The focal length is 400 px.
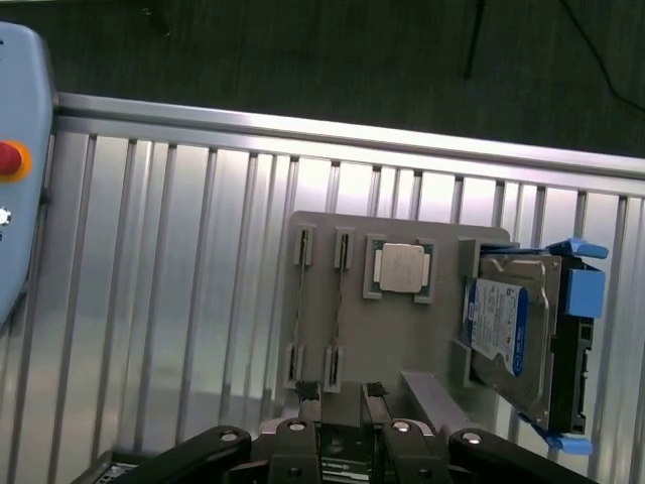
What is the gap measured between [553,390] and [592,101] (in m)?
1.368

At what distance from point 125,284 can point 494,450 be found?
0.372 meters

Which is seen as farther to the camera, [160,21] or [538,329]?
[160,21]

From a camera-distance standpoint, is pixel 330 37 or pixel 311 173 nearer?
pixel 311 173

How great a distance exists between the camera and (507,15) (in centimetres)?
125.8

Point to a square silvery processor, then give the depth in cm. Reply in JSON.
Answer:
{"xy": [404, 267], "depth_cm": 35.9}

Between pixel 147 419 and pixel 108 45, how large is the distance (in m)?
1.281

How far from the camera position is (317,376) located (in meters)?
0.368

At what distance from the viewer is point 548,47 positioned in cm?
125.5

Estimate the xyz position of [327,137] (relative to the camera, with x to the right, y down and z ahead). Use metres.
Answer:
(0.005, -0.106, 0.385)

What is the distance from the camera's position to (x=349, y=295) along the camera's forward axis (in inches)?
14.62

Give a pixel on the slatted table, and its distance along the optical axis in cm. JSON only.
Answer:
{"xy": [151, 282], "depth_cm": 38.4}

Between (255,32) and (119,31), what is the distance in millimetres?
433

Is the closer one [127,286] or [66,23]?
[127,286]

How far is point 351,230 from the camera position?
352 mm

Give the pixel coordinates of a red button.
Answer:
[12,159]

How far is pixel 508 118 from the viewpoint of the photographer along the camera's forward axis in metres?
1.237

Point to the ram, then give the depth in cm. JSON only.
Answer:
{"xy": [301, 313], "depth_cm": 37.2}

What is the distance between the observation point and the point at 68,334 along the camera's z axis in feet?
1.263

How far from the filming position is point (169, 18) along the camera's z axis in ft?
4.099

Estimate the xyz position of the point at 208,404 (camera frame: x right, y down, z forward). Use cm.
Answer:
(-11.0, 15.3, 38.2)
